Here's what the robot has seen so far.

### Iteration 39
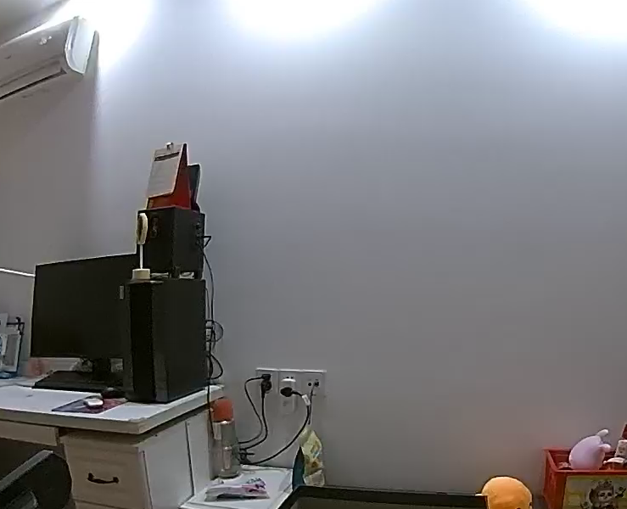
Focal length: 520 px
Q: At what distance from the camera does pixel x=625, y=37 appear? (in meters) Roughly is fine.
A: 1.5m
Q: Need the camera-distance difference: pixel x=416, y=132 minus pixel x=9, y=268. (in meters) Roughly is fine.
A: -0.5m

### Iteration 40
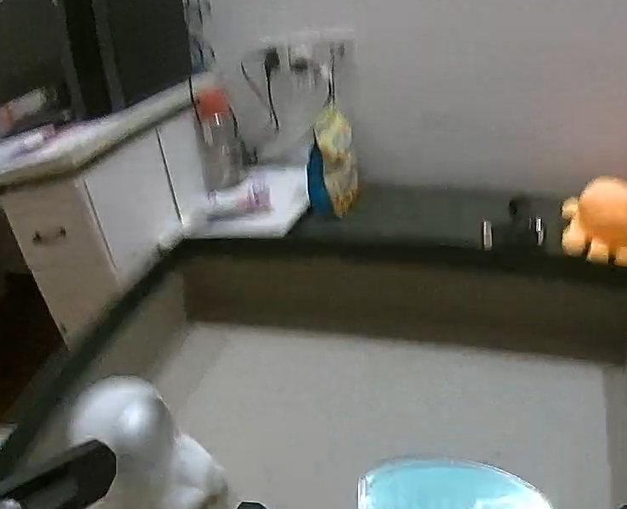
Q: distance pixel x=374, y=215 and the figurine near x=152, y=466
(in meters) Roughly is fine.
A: 1.0m
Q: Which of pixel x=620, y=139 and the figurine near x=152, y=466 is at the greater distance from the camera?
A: Pixel x=620, y=139
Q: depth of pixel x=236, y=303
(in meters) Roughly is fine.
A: 0.3m
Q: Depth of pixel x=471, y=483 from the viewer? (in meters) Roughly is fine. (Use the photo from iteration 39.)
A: 1.5m
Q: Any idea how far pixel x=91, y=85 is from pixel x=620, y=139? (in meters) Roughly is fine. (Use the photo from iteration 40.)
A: 1.2m

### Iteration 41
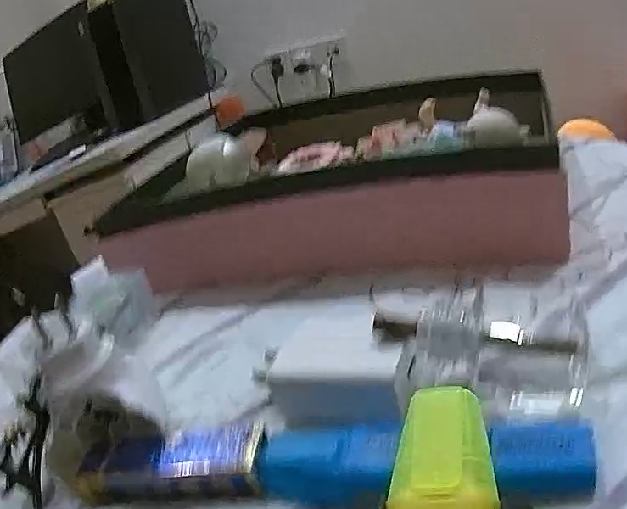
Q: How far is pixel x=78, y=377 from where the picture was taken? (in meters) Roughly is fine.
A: 0.2m
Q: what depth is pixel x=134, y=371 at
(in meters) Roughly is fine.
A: 0.2m
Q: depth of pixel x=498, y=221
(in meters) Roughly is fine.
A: 0.2m

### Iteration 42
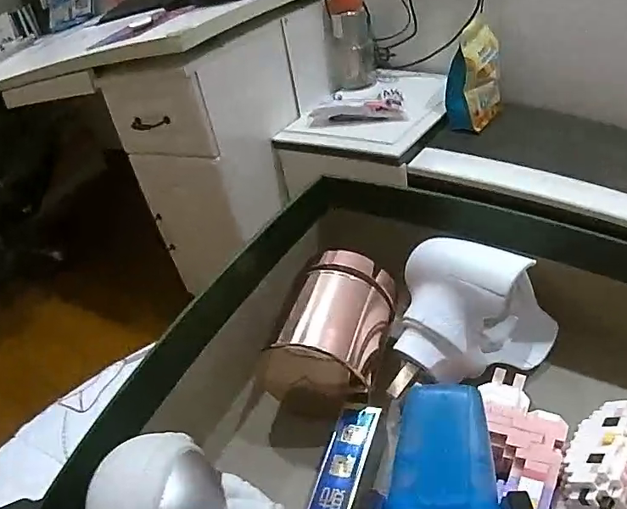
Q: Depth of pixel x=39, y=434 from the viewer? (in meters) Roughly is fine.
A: 0.2m
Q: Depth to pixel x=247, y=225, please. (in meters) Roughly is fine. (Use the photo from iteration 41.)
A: 0.3m
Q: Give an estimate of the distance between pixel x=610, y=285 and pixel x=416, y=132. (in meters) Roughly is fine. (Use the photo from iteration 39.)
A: 0.8m

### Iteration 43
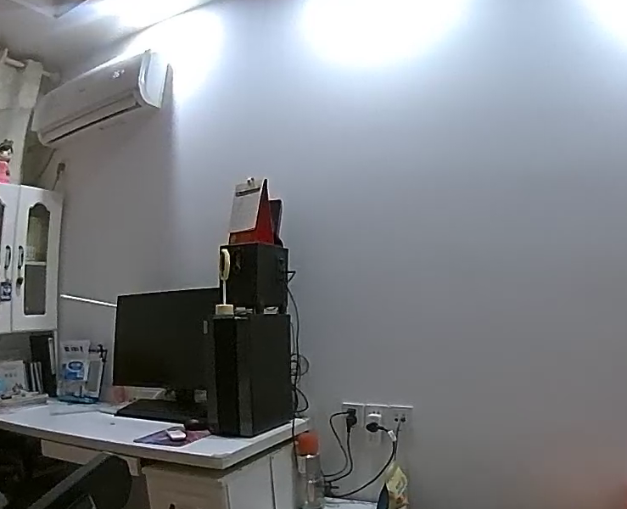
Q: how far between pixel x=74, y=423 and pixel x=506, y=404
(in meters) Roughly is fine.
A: 1.5m
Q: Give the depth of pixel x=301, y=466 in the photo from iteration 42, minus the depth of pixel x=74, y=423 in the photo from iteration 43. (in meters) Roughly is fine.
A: -1.5m
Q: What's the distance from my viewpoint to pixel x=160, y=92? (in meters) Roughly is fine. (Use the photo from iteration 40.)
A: 1.2m
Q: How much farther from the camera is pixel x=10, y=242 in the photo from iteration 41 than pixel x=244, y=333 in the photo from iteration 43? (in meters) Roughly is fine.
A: 0.6m
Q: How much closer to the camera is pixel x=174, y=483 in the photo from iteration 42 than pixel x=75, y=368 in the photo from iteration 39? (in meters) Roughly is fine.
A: 1.8m
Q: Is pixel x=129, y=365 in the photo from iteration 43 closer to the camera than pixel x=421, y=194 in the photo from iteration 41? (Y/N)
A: N
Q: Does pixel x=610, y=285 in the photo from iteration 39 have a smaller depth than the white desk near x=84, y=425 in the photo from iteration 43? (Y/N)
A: Y
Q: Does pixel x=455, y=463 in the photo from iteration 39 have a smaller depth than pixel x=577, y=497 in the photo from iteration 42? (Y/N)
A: N
